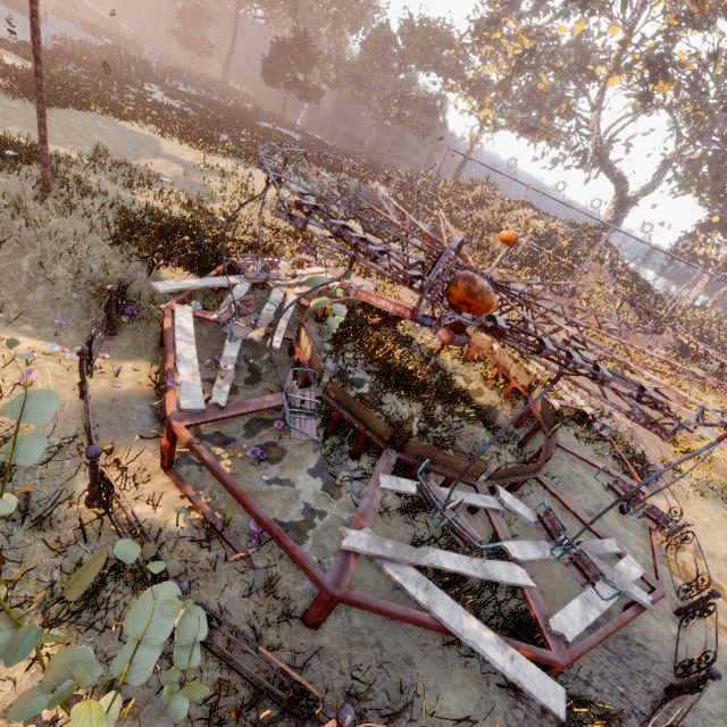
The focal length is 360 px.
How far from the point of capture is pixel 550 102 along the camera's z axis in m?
47.5

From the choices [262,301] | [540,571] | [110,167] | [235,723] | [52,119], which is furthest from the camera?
[52,119]

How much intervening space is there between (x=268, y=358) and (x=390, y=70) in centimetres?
6123

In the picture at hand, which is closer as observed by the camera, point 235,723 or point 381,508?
point 235,723

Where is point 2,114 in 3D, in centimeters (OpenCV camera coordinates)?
(-1215, -840, 1224)

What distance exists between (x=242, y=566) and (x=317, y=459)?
2169 millimetres

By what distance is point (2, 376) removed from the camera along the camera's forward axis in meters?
5.14

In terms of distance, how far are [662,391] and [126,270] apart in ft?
82.6

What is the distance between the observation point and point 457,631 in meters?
4.35

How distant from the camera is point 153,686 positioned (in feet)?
12.9

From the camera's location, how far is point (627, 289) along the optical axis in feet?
103

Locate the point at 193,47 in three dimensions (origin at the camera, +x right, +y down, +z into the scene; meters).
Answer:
(-23.94, -44.60, 51.25)

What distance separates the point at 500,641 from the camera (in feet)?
14.6

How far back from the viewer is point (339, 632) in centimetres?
470

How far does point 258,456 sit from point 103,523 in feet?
7.17

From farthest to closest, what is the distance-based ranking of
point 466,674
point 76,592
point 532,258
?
point 532,258 > point 466,674 > point 76,592

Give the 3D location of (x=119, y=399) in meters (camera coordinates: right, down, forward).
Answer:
(-4.35, 0.64, 6.49)

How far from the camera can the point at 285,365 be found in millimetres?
8914

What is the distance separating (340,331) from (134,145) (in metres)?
13.8

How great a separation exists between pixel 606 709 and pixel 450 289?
644cm

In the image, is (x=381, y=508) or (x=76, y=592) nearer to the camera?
(x=76, y=592)

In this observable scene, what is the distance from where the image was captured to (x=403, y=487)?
5.83m

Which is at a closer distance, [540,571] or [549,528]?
[549,528]
